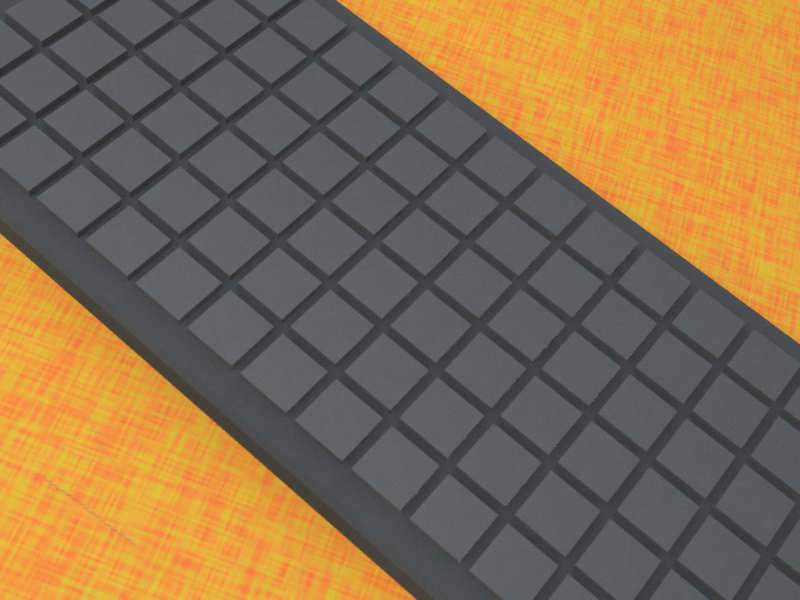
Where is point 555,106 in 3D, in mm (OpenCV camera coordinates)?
(52, -65, 366)

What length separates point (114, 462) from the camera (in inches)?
11.13

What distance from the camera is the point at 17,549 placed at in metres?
0.268

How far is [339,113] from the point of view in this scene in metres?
0.333

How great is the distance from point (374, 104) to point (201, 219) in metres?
0.068

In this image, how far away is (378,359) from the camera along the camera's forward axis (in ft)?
0.952

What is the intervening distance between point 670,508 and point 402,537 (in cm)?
7.0

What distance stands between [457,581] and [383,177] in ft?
0.394

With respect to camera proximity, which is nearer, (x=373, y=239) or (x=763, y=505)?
(x=763, y=505)

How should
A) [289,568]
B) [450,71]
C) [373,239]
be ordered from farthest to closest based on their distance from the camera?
[450,71]
[373,239]
[289,568]

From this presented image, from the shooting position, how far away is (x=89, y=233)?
29.9 centimetres

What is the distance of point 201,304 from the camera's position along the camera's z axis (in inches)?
11.51

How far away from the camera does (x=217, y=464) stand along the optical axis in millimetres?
287

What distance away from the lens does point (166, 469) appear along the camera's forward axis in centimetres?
28.4

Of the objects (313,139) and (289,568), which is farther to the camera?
(313,139)

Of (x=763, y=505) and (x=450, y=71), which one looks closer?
(x=763, y=505)

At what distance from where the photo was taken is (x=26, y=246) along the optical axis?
300 millimetres

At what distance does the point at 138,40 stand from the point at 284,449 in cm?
13.7

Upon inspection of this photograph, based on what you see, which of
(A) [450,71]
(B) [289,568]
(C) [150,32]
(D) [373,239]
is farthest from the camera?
(A) [450,71]

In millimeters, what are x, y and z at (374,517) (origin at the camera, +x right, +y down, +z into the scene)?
(-6, 54, 272)

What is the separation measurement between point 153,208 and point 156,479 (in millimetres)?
74

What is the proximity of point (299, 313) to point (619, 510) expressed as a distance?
98 mm

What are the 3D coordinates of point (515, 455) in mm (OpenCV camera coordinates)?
(30, 40, 283)
